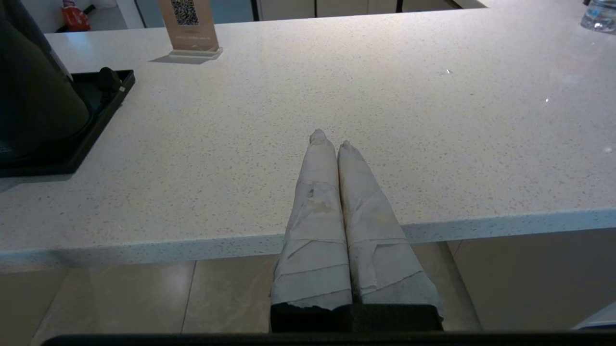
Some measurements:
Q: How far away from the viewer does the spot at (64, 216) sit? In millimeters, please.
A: 334 millimetres
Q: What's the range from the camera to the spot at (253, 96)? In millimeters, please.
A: 492 millimetres
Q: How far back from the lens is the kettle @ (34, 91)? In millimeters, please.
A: 356 millimetres
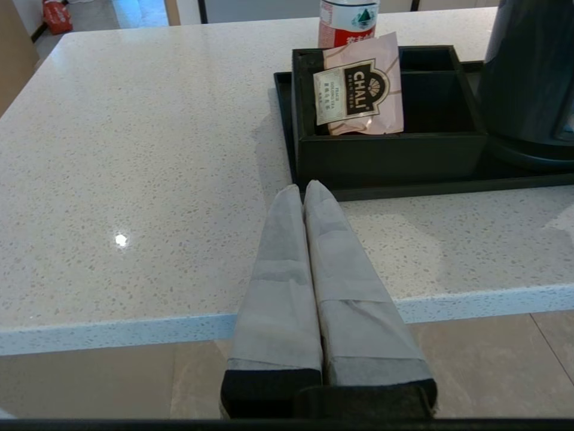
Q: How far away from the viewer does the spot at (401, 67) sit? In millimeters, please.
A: 411 millimetres
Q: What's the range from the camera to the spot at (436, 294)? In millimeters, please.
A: 309 millimetres
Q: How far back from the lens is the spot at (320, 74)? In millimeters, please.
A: 373 millimetres
